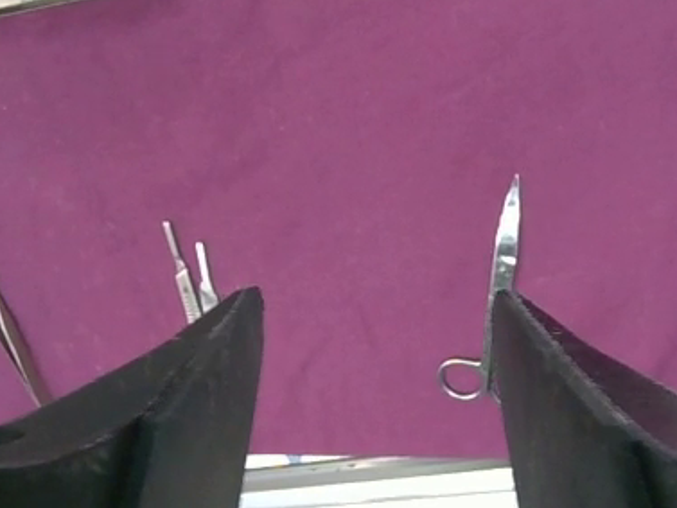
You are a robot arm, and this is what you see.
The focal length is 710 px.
What's the camera's distance to point <9, 140>?
Relative to the camera, point <9, 140> sits at a depth of 38.7 cm.
Is point <649, 420> out past 4 cm from the camera? Return a boolean.
True
How far does point <193, 440> sit from point <649, 420>?
Point <649, 420> and point <193, 440> are 5.6 cm apart.
Please tell me the depth of point <643, 200> as seen from the camera.
The distance from the camera to point <643, 200> is 29.6 cm.
Need to know if point <618, 31> is further from the camera than point <193, 440>. Return a boolean.
True
